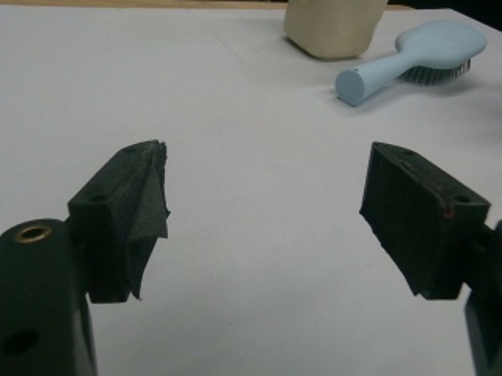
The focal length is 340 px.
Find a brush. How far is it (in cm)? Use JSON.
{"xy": [438, 46], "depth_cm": 33.5}
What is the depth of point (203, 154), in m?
0.215
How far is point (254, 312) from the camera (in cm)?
14.3
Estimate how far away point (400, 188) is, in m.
0.091
